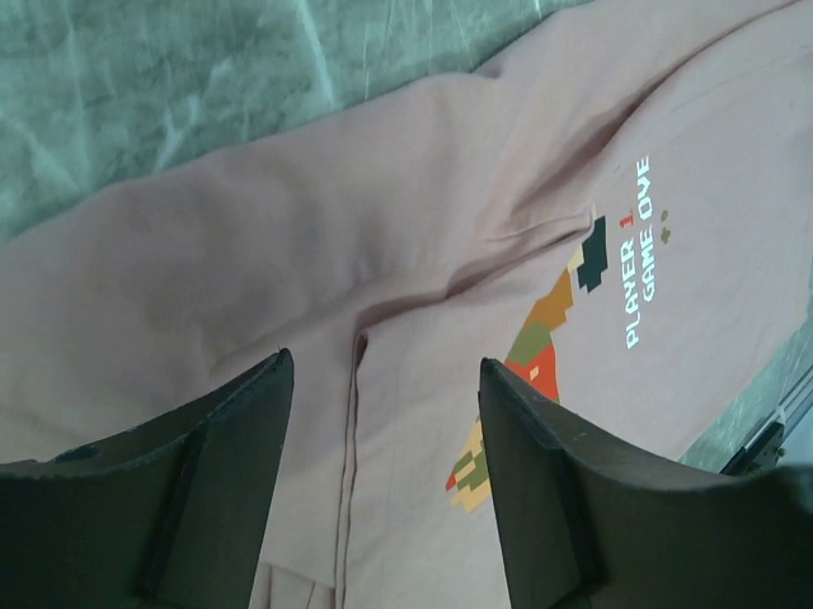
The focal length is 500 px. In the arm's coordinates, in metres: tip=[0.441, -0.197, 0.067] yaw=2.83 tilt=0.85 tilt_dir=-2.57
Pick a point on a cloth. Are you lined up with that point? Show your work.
Cloth: at (616, 170)
Where the gripper would land if it went straight down: (316, 328)
Error right in the picture ≈ 0.163 m
Error up in the picture ≈ 0.059 m
Picture right, in the arm's axes = (cos(yaw), sin(yaw)) = (cos(2.83), sin(2.83)) = (-0.952, 0.307)
Picture up, in the arm's axes = (-sin(yaw), cos(yaw)) = (-0.307, -0.952)
Move = error right · picture right + error up · picture up = 0.163 · (-0.952, 0.307) + 0.059 · (-0.307, -0.952) = (-0.173, -0.006) m
Goal = tip + move = (0.441, -0.197) + (-0.173, -0.006) = (0.268, -0.203) m
Length of the move = √((-0.173)² + (-0.006)²) = 0.173 m
Lined up (within 0.02 m)? 0.173 ≥ 0.02, so no
